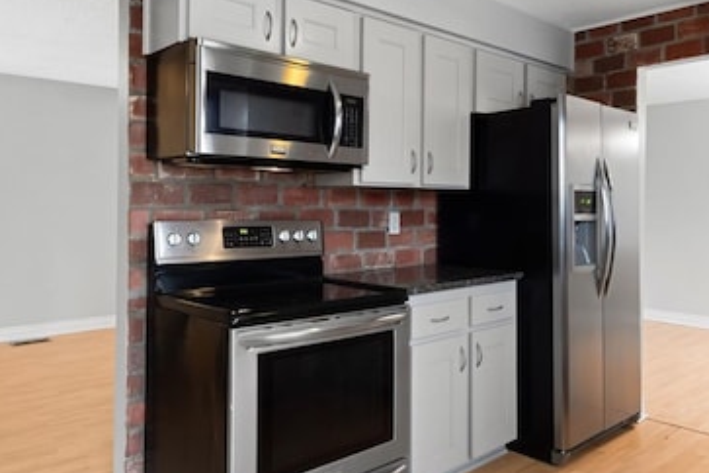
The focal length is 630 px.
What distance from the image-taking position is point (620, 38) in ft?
11.6

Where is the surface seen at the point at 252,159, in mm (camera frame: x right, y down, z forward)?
(-362, -287, 2377)

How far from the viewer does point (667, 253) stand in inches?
245

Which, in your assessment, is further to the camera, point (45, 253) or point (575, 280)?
point (45, 253)

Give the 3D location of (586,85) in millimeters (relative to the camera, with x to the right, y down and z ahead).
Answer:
(1449, -943, 3748)

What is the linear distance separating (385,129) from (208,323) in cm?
120

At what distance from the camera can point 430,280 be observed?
275cm

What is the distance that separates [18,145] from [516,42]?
14.8 ft

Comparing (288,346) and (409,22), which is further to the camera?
(409,22)

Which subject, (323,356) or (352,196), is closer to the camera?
(323,356)

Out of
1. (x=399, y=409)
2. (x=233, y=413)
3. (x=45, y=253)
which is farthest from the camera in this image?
(x=45, y=253)

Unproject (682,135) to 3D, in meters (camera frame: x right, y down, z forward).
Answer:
(3.35, -1.02, 6.05)

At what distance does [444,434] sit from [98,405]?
229 cm

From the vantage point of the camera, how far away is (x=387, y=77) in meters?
2.84

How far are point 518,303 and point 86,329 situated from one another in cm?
461

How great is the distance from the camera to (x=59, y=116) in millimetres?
6019

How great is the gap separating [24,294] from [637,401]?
5100 mm

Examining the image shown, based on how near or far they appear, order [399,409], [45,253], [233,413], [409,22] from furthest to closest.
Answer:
1. [45,253]
2. [409,22]
3. [399,409]
4. [233,413]

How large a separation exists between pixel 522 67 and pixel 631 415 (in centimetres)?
204

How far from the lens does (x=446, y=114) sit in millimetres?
3090

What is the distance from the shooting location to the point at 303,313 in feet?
7.09

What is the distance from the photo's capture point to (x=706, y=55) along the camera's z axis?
10.3 feet

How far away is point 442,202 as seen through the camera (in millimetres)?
3475
